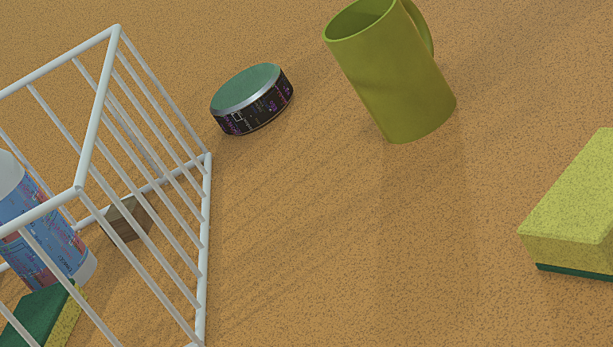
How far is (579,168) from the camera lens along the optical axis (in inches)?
30.61

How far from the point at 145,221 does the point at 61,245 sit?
0.272 ft

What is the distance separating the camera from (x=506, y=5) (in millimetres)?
1117

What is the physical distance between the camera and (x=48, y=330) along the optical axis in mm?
1029

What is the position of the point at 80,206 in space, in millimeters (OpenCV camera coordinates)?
(-245, 36, 1283)

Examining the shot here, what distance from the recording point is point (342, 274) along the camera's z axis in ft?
2.95

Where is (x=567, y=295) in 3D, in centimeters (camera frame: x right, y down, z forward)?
(16.4, 7.7, 74.1)

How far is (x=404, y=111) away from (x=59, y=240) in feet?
1.16

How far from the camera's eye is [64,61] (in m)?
1.14

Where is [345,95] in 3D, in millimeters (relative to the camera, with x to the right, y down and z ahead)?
(38, -75, 1149)

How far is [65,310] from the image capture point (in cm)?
105.8

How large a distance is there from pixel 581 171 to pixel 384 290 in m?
0.17

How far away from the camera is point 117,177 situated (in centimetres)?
129.1

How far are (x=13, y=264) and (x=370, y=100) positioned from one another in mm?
376

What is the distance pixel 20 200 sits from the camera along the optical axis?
108.0 cm

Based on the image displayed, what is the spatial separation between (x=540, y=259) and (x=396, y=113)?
0.860 ft

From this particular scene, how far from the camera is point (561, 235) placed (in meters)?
0.73
